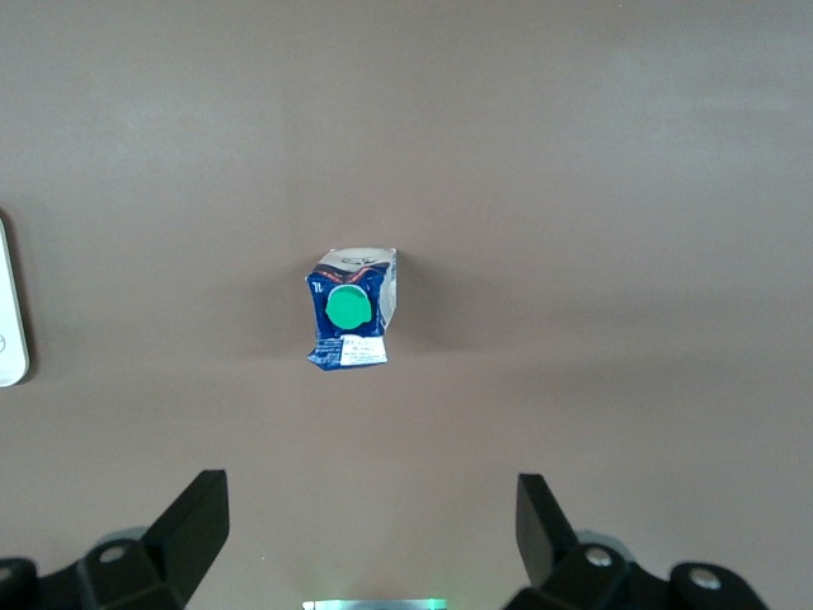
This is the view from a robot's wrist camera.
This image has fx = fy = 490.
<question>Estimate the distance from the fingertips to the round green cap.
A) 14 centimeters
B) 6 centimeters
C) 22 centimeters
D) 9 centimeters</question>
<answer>C)</answer>
